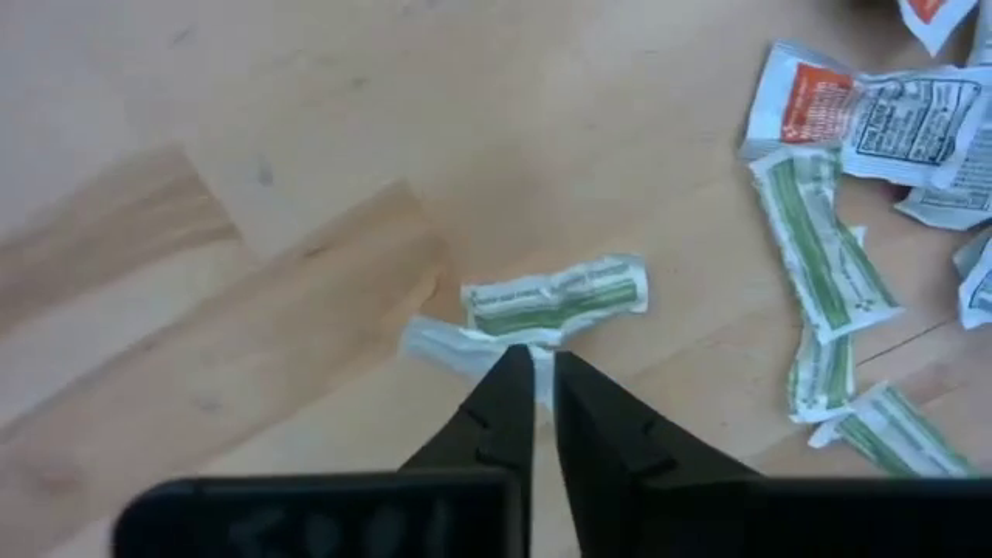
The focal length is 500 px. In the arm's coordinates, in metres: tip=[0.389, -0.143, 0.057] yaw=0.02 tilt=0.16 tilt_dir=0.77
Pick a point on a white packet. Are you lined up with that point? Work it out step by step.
White packet: pixel (535, 309)
Spot straight below the gripper: (519, 317)
Offset right in the picture: about 0.005 m
Offset up in the picture: about 0.002 m
Picture right, in the arm's axes = (cos(yaw), sin(yaw)) = (cos(0.02), sin(0.02)) = (1.000, 0.020)
Picture up, in the arm's axes = (-sin(yaw), cos(yaw)) = (-0.020, 1.000)
Move = offset right * picture right + offset up * picture up = 0.005 * (1.000, 0.020) + 0.002 * (-0.020, 1.000) = (0.005, 0.002) m
Goal = tip + move = (0.389, -0.143) + (0.005, 0.002) = (0.394, -0.141) m
Distance to move = sqrt(0.005^2 + 0.002^2) = 0.005 m
Lined up (within 0.02 m)? 0.005 < 0.02, so yes
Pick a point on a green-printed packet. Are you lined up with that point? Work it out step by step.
Green-printed packet: pixel (845, 296)
Spot straight below the gripper: (519, 317)
Offset right in the picture: about 0.098 m
Offset up in the picture: about 0.004 m
Picture right, in the arm's axes = (cos(yaw), sin(yaw)) = (cos(0.02), sin(0.02)) = (1.000, 0.020)
Picture up, in the arm's axes = (-sin(yaw), cos(yaw)) = (-0.020, 1.000)
Move = offset right * picture right + offset up * picture up = 0.098 * (1.000, 0.020) + 0.004 * (-0.020, 1.000) = (0.098, 0.006) m
Goal = tip + move = (0.389, -0.143) + (0.098, 0.006) = (0.487, -0.137) m
Distance to move = sqrt(0.098^2 + 0.006^2) = 0.098 m
Lined up (within 0.02 m)? 0.098 >= 0.02, so no
